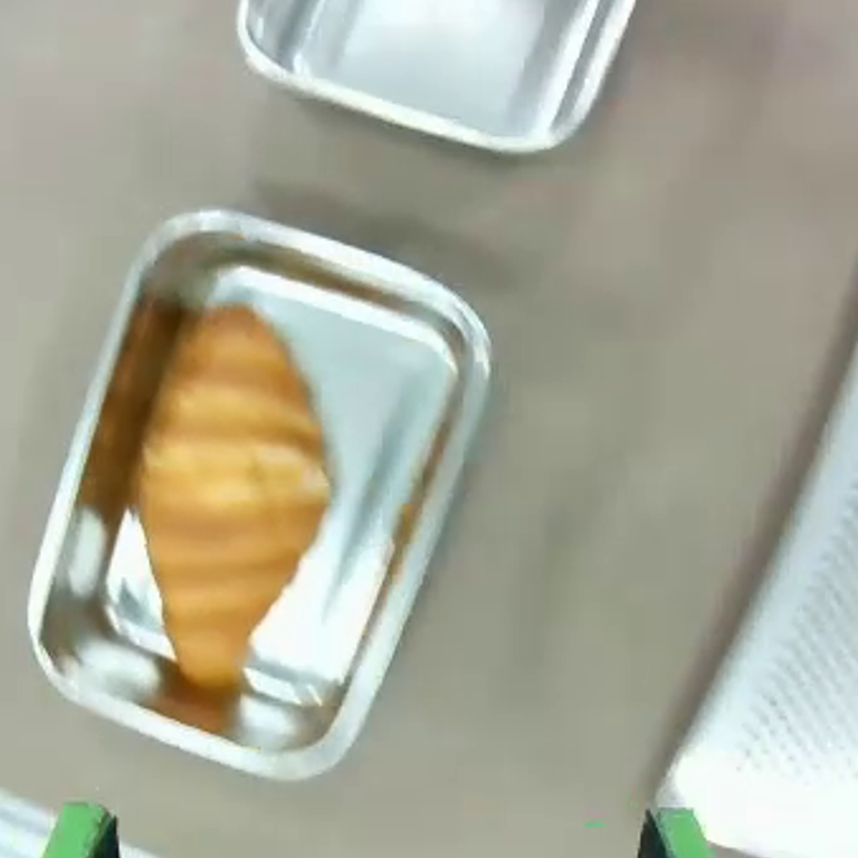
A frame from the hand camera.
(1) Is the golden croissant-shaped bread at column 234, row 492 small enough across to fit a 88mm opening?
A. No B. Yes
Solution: B.
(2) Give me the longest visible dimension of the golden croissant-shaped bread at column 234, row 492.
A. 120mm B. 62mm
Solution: A.
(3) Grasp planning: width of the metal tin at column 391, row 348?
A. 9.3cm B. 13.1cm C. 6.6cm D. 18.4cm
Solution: B.
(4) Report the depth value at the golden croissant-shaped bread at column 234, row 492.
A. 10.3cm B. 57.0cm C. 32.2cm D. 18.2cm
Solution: C.
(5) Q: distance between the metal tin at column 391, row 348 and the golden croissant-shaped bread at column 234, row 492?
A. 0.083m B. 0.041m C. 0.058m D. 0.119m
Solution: A.
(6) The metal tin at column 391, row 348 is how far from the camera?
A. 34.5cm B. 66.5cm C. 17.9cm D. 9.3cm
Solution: A.
